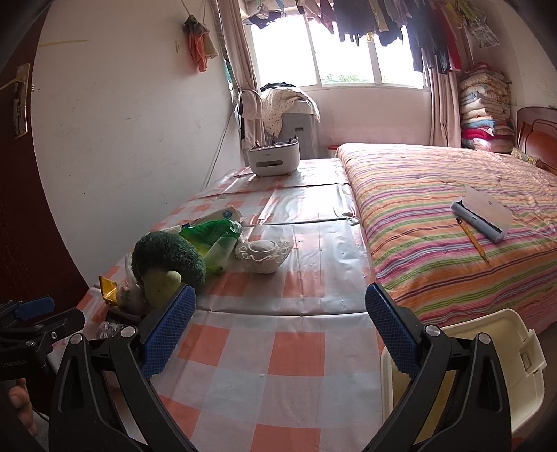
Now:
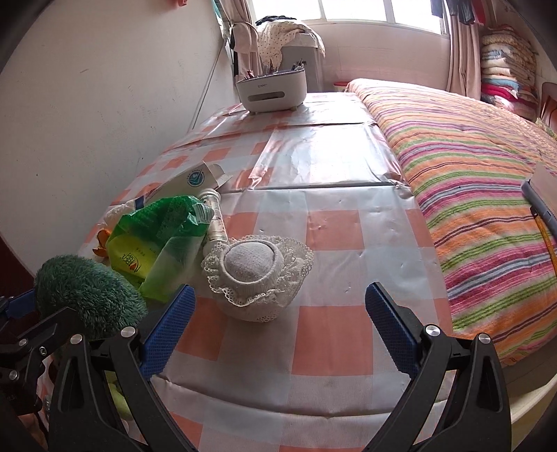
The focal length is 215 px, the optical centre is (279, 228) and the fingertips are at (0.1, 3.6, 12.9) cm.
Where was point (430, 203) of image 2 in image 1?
[374, 228]
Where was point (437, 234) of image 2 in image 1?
[375, 245]
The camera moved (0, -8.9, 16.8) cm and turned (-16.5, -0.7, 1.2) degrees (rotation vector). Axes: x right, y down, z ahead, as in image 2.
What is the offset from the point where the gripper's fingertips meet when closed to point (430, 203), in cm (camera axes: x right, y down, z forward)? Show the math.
Same point in image 1: (374, 228)
Lens distortion: too large to triangulate
Depth ≈ 24.0 cm
Right of the camera ≈ 20.7 cm
Down from the camera ≈ -3.4 cm
Offset = (right, down, depth) − fingertips = (20.7, -3.4, 24.0) − (0.1, 3.6, 12.9) = (20.6, -7.0, 11.1) cm
Between the fingers? no
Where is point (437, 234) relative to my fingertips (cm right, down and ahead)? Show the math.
Same point in image 1: (375, 245)
Lens distortion: too large to triangulate
Depth ≈ 21.2 cm
Right of the camera ≈ 19.4 cm
Down from the camera ≈ 0.7 cm
Offset = (right, down, depth) − fingertips = (19.4, 0.7, 21.2) − (0.1, 3.6, 12.9) = (19.3, -2.9, 8.3) cm
Between the fingers? no
